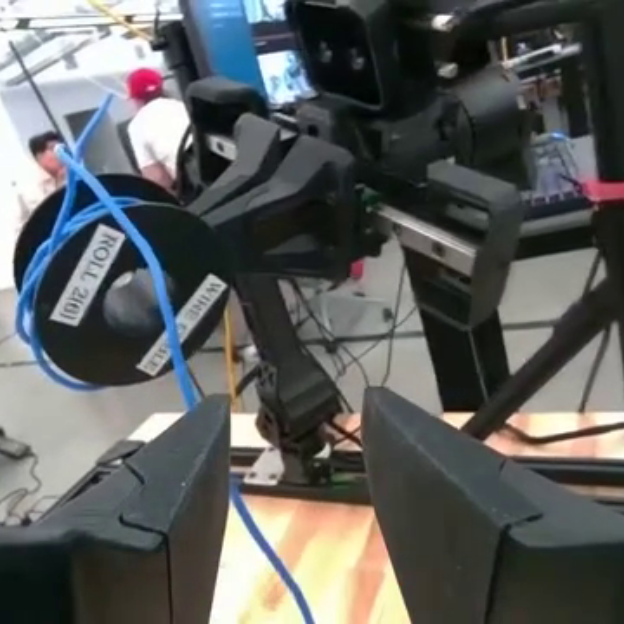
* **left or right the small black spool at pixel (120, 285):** left
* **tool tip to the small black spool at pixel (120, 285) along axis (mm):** 77
